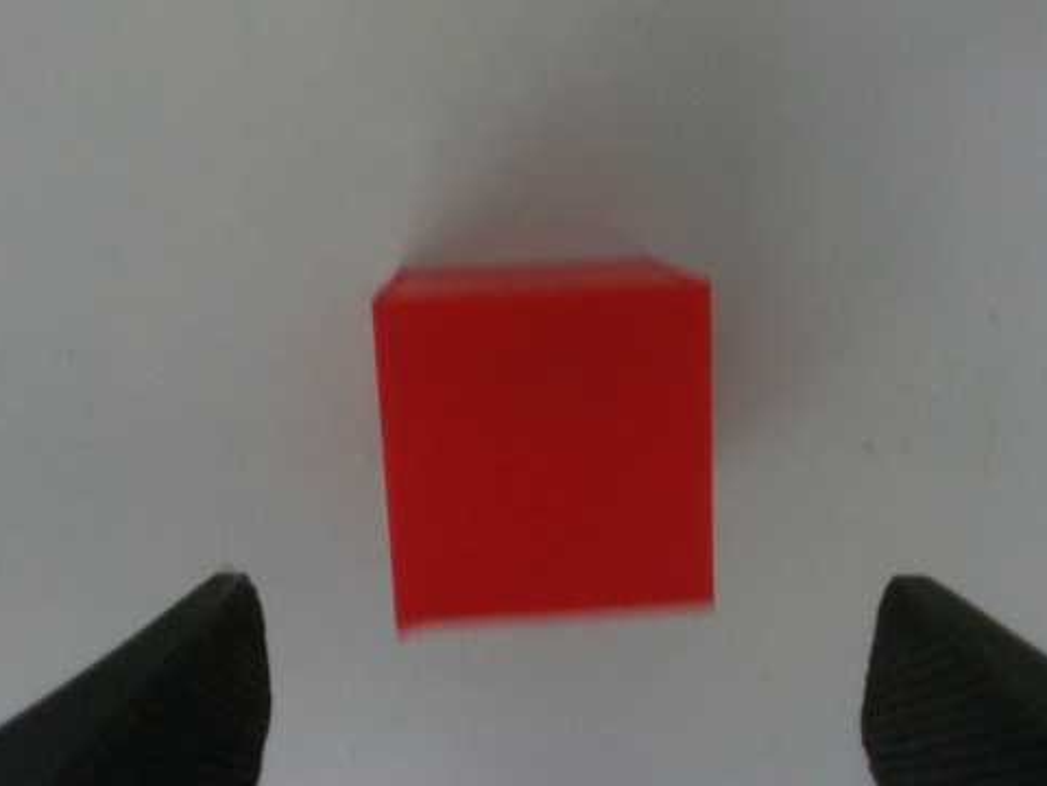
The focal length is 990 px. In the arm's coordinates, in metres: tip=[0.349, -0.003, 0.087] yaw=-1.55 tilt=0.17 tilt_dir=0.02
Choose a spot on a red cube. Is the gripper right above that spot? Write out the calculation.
Red cube: at (544, 359)
Spot straight below the gripper: (557, 566)
Offset right in the image ≈ -0.002 m
Offset up in the image ≈ 0.032 m
Image right, in the arm's axes = (cos(yaw), sin(yaw)) = (cos(-1.55), sin(-1.55)) = (0.021, -1.000)
Image up, in the arm's axes = (-sin(yaw), cos(yaw)) = (1.000, 0.021)
Move = offset right × image right + offset up × image up = -0.002 × (0.021, -1.000) + 0.032 × (1.000, 0.021) = (0.032, 0.003) m
New position = tip + move = (0.349, -0.003) + (0.032, 0.003) = (0.381, 0.000) m
Length of the move = √(0.032² + 0.003²) = 0.032 m
Lined up (within 0.02 m)? 0.032 ≥ 0.02, so no
